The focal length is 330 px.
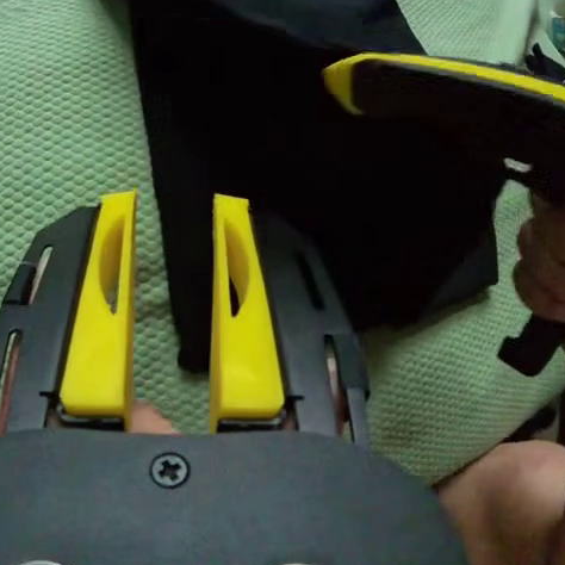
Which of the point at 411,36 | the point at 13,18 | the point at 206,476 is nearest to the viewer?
the point at 206,476

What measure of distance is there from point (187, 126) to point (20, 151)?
101 millimetres

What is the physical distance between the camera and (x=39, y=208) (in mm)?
142

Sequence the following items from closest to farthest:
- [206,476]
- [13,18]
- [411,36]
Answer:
[206,476] < [13,18] < [411,36]

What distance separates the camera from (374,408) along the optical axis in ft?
0.705

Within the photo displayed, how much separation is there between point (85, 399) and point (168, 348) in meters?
0.115

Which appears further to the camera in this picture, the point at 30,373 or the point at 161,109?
the point at 161,109

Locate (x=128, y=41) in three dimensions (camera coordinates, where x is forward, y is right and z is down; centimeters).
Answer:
(16.2, -9.2, -15.7)

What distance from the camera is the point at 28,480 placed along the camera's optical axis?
41 mm

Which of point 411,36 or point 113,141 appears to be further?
point 411,36

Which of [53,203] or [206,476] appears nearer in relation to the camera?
[206,476]

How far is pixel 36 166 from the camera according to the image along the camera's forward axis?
14.1 centimetres

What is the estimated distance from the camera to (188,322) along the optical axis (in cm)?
17.3

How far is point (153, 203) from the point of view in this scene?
6.55 inches

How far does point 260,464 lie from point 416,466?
23.2 centimetres

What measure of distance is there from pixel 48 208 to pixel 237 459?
161 millimetres

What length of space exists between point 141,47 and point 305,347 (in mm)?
200

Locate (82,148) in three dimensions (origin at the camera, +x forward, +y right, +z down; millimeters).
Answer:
(151, -109, -73)

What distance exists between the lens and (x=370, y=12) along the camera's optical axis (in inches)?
9.04

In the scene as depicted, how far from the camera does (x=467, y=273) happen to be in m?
0.238

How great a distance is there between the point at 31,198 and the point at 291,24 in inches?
8.50

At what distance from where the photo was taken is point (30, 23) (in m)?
0.138

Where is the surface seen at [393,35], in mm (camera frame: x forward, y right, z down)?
(236, 112, -200)
